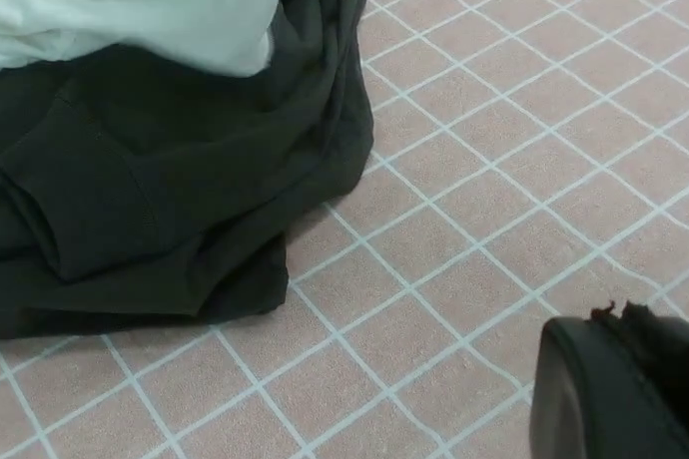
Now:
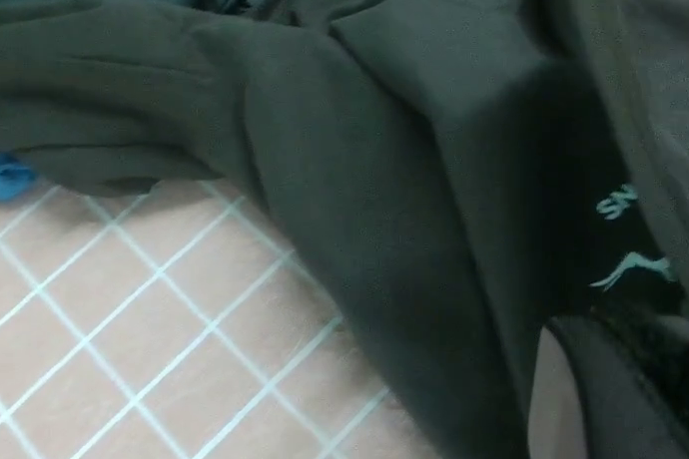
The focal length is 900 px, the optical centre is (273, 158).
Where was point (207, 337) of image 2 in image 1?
[166, 449]
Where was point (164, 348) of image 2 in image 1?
[121, 452]
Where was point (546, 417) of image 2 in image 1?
on the gripper
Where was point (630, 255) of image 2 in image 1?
hidden
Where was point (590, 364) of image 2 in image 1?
on the gripper
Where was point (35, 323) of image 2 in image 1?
out of view
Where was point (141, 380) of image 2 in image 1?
out of view
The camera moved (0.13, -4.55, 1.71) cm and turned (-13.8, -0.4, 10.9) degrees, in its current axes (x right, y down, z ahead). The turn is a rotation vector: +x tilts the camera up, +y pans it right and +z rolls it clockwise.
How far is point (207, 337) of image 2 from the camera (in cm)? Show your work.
Same point in image 1: (166, 449)
Lens distortion: small
Without the rotation = (166, 449) rotated by (13.8, 0.4, -10.9) degrees = (212, 237)
Disparity in y = 237 - 337 = -100 px
Pixels from centre = 237 - 158 = 79 px
Depth = (focal length * move down - pixels from centre * move ahead) / disparity = (900 * (-4.55) - 79 * 1.71) / (-100) = (-4095 - 135.09) / (-100) = -4230.09 / (-100) = 42.3 cm
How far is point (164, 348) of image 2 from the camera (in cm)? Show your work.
Same point in image 1: (121, 452)
Lens distortion: small
Without the rotation = (121, 452) rotated by (13.8, 0.4, -10.9) degrees = (170, 248)
Disparity in y = 248 - 348 = -100 px
Pixels from centre = 248 - 158 = 90 px
Depth = (focal length * move down - pixels from centre * move ahead) / disparity = (900 * (-4.55) - 90 * 1.71) / (-100) = (-4095 - 153.9) / (-100) = -4248.9 / (-100) = 42.5 cm
